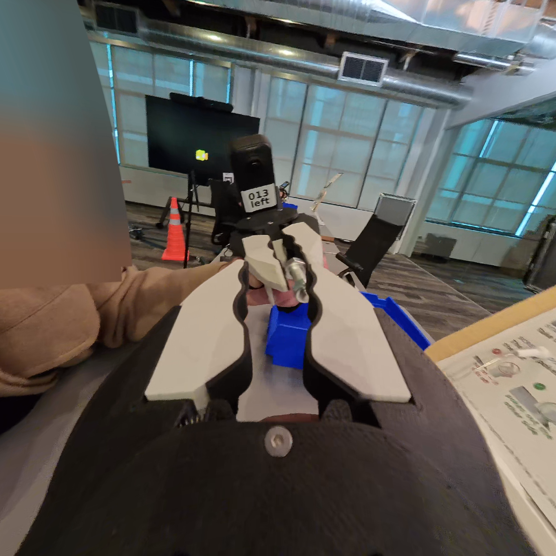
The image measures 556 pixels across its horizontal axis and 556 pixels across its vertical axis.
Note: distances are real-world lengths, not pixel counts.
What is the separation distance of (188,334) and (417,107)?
6013 mm

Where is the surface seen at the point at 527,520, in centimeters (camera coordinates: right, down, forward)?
(13.9, 13.5, 13.0)

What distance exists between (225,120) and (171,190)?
2.01 meters

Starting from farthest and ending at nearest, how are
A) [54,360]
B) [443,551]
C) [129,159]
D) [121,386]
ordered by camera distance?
[129,159], [54,360], [121,386], [443,551]

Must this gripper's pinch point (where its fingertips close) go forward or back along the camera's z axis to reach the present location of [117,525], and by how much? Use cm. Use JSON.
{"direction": "back", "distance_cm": 10.5}

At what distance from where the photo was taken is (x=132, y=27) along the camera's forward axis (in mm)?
3444

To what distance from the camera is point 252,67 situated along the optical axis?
13.135ft

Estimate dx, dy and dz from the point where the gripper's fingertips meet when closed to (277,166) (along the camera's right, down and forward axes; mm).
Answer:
(-4, -2281, 4625)

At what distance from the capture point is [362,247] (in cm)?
144.2

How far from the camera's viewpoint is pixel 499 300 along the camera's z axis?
3445 mm

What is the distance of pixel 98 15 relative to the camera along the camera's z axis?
340.1 cm

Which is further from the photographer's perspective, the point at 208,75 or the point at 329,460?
the point at 208,75

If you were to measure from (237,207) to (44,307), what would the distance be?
7.307ft

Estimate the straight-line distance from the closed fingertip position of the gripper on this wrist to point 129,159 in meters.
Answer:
6.02

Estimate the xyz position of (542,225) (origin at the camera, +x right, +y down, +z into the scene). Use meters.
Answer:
(5.459, -1.079, 4.814)

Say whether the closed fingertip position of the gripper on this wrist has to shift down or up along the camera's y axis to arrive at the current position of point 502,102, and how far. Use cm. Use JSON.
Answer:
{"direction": "up", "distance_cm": 238.4}

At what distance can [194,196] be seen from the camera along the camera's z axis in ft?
13.94

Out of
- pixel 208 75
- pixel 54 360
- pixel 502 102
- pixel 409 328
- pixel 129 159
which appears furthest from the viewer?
pixel 129 159

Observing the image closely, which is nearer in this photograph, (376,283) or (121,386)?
(121,386)

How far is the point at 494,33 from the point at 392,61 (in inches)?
69.75

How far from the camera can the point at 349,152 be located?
4.77 meters

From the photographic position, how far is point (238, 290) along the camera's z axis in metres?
0.10

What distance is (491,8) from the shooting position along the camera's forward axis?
2338mm

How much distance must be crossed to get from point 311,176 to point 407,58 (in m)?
2.23

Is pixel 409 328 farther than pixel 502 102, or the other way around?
pixel 502 102

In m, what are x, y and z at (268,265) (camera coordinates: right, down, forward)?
(-0.008, -0.010, 0.186)

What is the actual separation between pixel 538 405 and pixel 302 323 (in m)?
0.44
